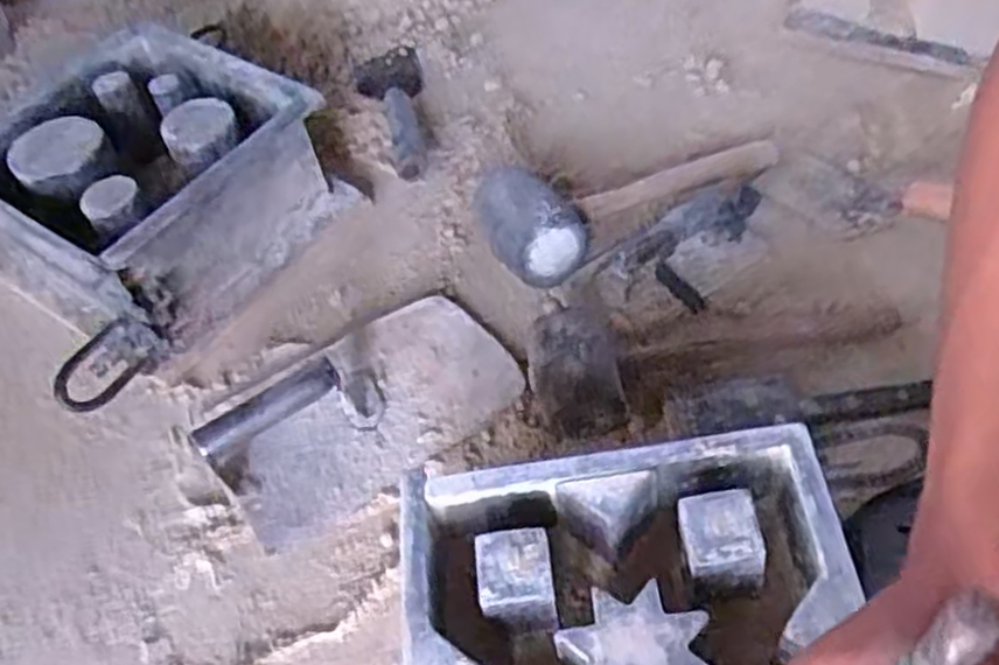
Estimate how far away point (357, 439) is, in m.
0.614
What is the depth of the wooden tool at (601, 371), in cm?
68.7
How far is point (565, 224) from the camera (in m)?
0.748
